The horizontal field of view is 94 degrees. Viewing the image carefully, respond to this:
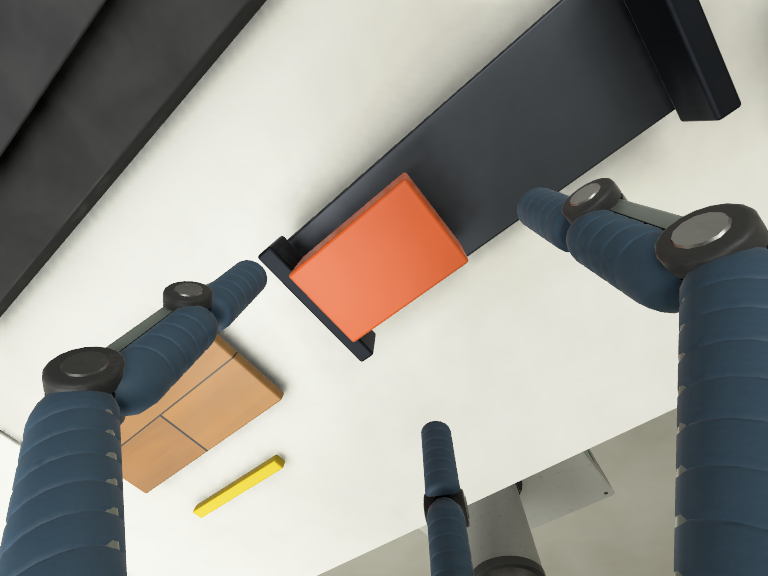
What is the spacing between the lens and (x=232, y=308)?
12.8cm

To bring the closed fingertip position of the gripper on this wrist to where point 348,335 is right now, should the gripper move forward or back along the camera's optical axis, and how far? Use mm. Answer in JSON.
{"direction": "forward", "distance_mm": 62}

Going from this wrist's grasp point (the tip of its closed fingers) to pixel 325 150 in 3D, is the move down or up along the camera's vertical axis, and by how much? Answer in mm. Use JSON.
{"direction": "up", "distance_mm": 111}

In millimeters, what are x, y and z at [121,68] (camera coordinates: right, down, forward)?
(-166, -139, 226)

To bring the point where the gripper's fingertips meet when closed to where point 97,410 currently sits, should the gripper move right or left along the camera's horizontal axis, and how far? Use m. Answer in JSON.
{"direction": "left", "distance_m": 0.070}

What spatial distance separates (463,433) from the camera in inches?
14.10

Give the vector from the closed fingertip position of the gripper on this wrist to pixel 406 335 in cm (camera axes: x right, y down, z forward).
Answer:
(1.0, 2.9, 14.9)

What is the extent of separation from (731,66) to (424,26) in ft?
0.639

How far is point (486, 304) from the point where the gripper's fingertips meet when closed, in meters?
0.154

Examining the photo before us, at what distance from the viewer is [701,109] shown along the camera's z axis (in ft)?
0.607

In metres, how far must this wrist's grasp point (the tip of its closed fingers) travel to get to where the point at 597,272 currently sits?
0.091

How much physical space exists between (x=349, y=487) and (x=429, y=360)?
0.190 metres

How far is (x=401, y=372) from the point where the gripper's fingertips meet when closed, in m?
0.178

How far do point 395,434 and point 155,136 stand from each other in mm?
330

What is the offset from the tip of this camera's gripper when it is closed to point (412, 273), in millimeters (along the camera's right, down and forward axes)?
(7, -21, 43)

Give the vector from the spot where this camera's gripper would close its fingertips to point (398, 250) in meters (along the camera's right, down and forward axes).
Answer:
(-0.001, -0.034, 0.038)

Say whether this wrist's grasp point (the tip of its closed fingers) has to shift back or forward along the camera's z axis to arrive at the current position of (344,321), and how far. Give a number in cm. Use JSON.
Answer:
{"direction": "forward", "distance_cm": 5.8}

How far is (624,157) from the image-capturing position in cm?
24.9

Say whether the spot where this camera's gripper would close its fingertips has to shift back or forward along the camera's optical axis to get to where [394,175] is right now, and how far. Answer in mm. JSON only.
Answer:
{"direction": "forward", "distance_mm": 66}

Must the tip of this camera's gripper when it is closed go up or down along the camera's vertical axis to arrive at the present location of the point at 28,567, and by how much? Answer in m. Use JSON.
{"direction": "down", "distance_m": 0.027}
